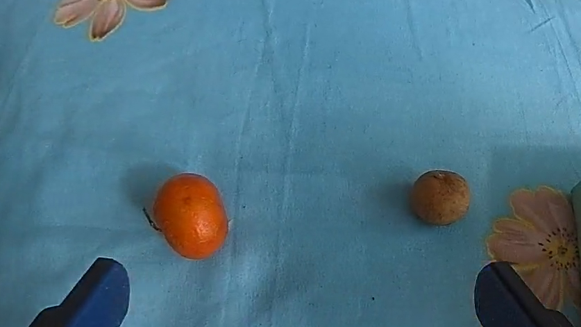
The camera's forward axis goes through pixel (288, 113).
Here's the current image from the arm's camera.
### x, y, z in centimetres of the mandarin relative to the camera (x forward, y right, z down)?
[16.2, -4.2, 3.0]

